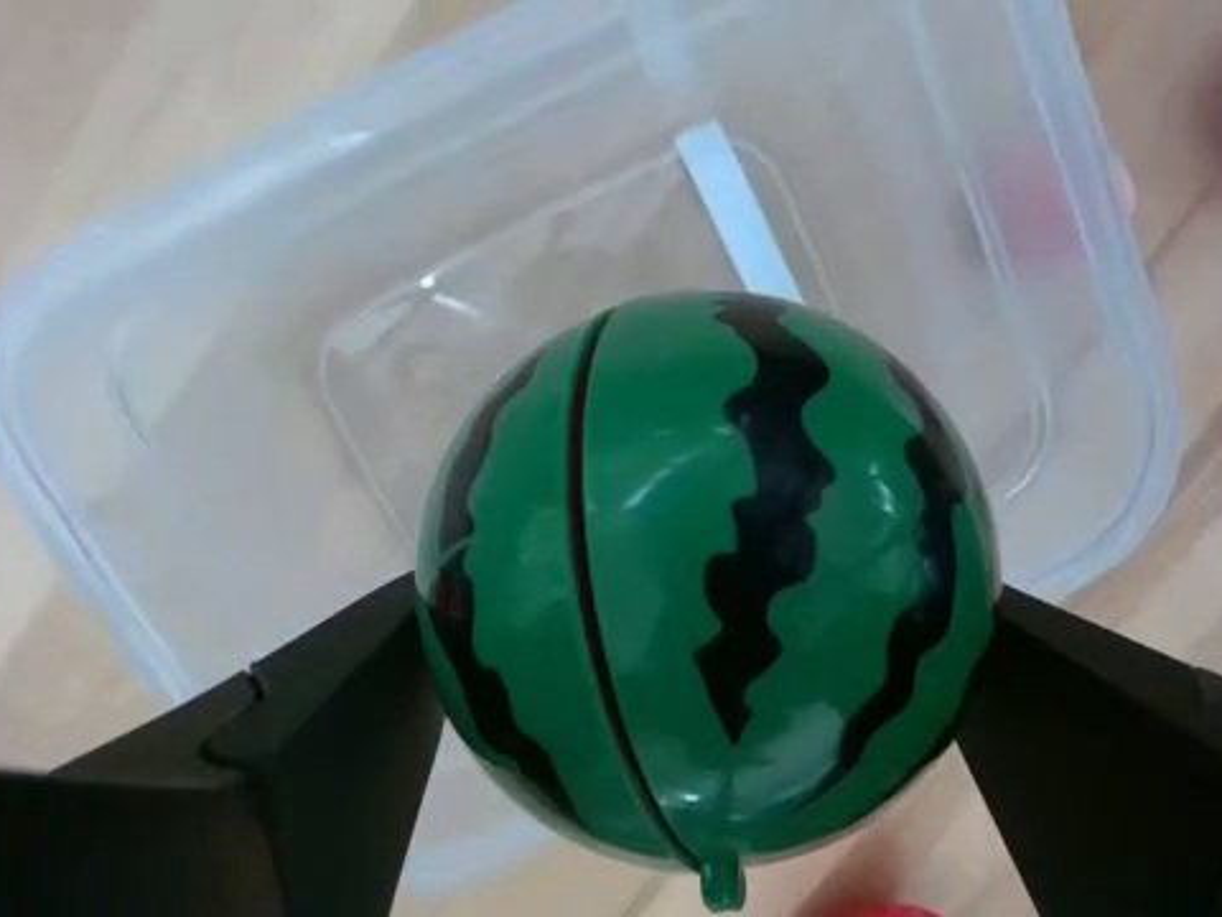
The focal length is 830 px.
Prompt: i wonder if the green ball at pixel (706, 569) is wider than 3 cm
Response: Yes

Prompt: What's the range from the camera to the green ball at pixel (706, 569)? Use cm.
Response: ~7.4 cm

